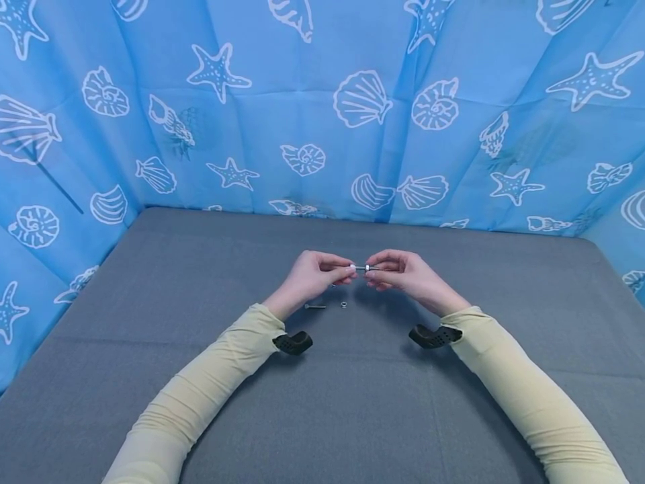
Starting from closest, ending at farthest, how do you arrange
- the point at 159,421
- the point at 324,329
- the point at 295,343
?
1. the point at 159,421
2. the point at 295,343
3. the point at 324,329

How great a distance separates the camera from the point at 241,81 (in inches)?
18.94

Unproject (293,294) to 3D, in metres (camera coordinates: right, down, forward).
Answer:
(-0.039, 0.081, 0.439)

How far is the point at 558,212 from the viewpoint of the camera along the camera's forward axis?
646mm

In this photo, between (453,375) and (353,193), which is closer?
(453,375)

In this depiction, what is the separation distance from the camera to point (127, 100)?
1.860ft

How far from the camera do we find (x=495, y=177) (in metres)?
0.609

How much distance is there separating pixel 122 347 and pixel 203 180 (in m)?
0.377

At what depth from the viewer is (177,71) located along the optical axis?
1.640ft

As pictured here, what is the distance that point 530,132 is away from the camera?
0.534 meters

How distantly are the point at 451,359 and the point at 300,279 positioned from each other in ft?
0.893

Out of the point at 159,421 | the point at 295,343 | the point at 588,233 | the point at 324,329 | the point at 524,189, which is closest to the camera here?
the point at 159,421

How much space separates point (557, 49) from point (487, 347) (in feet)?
1.423

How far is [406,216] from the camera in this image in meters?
0.698

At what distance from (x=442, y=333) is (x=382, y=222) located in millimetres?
338

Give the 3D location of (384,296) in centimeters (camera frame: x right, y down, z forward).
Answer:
(11.1, 10.9, 57.8)

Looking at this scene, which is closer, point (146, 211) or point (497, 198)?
point (497, 198)

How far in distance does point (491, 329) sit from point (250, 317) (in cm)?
30.7

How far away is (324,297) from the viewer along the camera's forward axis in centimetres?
57.1

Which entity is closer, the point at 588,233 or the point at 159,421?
the point at 159,421

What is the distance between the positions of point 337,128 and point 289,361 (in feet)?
1.434

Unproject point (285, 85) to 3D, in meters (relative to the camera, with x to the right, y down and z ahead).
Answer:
(-0.059, -0.275, 0.503)

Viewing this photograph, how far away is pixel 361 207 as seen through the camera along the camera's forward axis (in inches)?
26.66
